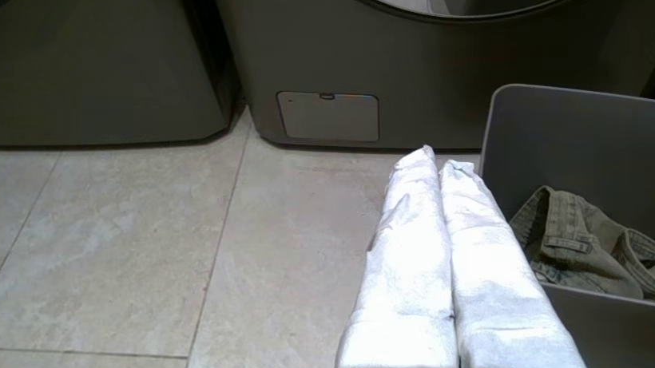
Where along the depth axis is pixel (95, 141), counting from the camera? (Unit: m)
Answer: 0.959 meters.
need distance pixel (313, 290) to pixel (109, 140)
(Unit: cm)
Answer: 45.9 centimeters.
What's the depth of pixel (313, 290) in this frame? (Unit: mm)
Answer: 783 millimeters.
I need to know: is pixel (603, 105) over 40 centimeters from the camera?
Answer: Yes.
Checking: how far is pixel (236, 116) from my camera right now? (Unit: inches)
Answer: 39.4 inches.
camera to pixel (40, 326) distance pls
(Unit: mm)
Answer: 795 millimeters.
